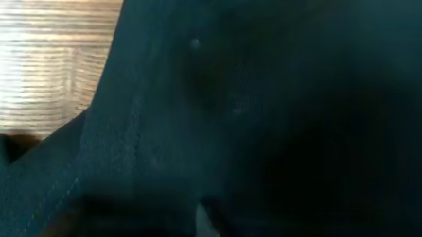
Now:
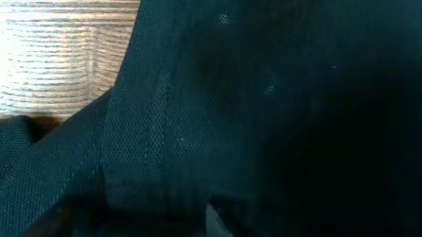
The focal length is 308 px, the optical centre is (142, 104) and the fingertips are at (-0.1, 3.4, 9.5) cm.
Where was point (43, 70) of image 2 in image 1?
[22, 89]
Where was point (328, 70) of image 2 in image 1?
[291, 92]
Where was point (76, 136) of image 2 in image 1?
[52, 156]
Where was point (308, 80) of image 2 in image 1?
[276, 101]
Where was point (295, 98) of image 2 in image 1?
[263, 118]
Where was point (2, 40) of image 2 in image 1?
out of view
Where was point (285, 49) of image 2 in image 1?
[253, 72]
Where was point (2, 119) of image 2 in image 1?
out of view
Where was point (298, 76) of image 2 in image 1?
[266, 97]
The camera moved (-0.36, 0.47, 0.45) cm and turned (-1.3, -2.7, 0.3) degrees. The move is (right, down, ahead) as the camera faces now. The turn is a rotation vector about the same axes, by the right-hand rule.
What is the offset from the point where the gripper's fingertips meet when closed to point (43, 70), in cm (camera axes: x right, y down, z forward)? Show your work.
In image 1: (22, 89)
Lens distortion: small
Without the rotation = (22, 89) rotated by (1.3, 2.7, -0.3) degrees = (38, 83)
Shift in y = 83 - 70 = 13 px
Pixels from centre = 83 - 104 = -21 px
Depth = (focal length * move down - pixels from centre * move ahead) / shift = (308 * 0.47 - (-21) * 0.45) / 13 = (144.76 - (-9.45)) / 13 = 154.21 / 13 = 11.9 cm
Right of the camera = (x - centre x) * depth / focal length = (43 - 142) * 11.9 / 308 = -3.8 cm
Down from the camera = (y - centre y) * depth / focal length = (70 - 104) * 11.9 / 308 = -1.3 cm
From the fingertips = (right, down, depth) - fingertips = (-3.8, -1.3, 11.9) - (-0.1, 3.4, 9.5) = (-3.7, -4.7, 2.4) cm
Is that point where the fingertips would close? no
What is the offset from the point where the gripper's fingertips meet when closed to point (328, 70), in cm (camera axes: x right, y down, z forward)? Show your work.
In image 1: (291, 92)
Lens distortion: small, but there's too little parallax to triangulate reliably
Depth: about 11.3 cm
Right of the camera = (x - centre x) * depth / focal length = (328 - 142) * 11.3 / 308 = 6.8 cm
Down from the camera = (y - centre y) * depth / focal length = (70 - 104) * 11.3 / 308 = -1.2 cm
From the fingertips = (right, down, depth) - fingertips = (6.8, -1.2, 11.3) - (-0.1, 3.4, 9.5) = (6.9, -4.6, 1.8) cm
Is that point where the fingertips would close? no
